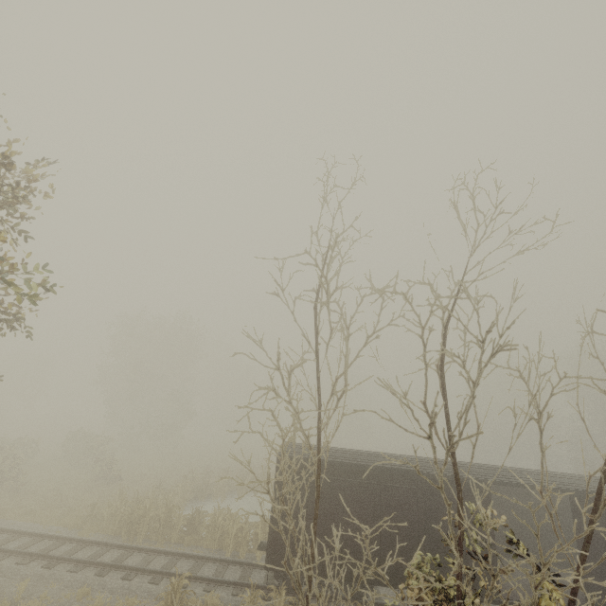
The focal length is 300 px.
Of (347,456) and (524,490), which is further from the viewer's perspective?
(524,490)

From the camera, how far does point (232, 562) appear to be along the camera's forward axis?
12.8m

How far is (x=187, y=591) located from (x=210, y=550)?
18.5ft

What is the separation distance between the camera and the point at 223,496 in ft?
74.5

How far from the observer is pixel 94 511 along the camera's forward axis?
16234 millimetres

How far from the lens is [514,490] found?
13938 mm

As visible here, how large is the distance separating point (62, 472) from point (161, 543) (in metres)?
15.8

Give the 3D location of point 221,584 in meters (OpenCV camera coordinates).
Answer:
(-3.05, 10.50, 11.29)

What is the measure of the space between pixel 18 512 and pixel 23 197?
2071 centimetres

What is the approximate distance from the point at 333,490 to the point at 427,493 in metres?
3.43

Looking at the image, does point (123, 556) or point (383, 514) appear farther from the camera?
point (123, 556)

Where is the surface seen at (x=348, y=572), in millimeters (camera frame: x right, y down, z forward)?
(1585, 9300, 10461)

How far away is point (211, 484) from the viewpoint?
78.5 feet

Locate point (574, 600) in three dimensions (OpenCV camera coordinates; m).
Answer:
(3.86, 4.24, 4.32)

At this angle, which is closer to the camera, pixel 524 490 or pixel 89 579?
pixel 89 579

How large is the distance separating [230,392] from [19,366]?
111ft

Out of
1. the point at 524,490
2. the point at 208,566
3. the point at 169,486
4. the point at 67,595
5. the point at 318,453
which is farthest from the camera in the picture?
the point at 169,486

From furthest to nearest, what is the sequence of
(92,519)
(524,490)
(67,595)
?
1. (92,519)
2. (524,490)
3. (67,595)

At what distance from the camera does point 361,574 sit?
5344mm
